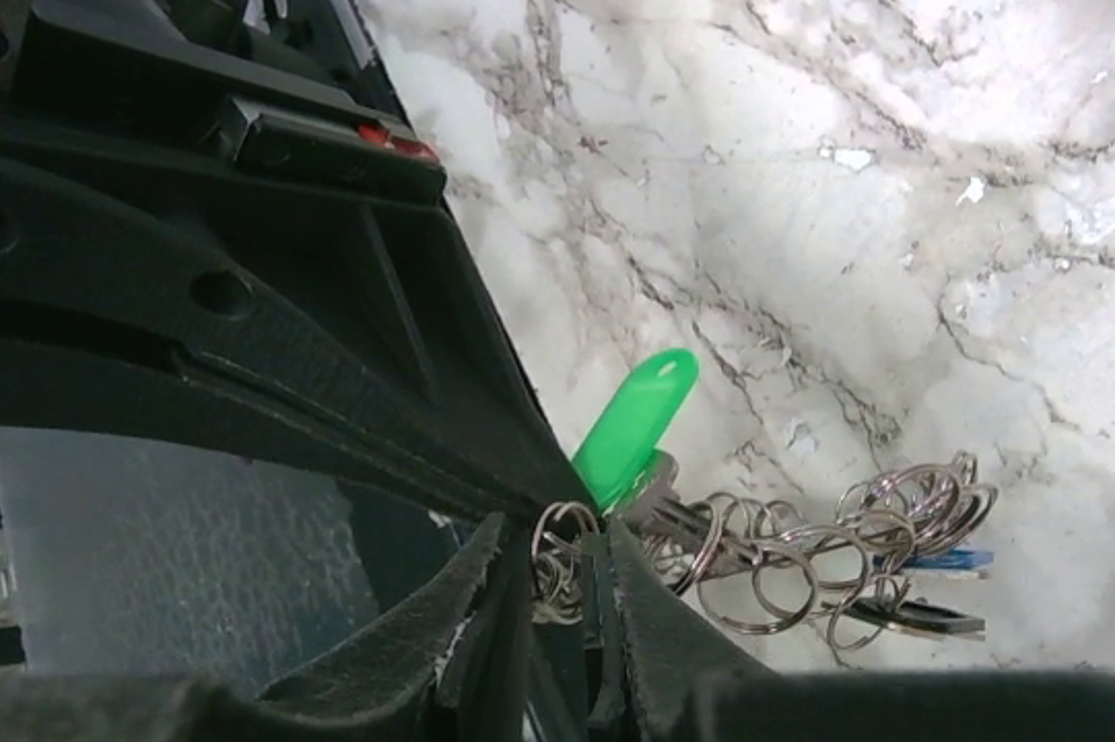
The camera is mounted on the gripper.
What distance is the green-tagged key from the camera at? Roughly is fine.

approx. 7 inches

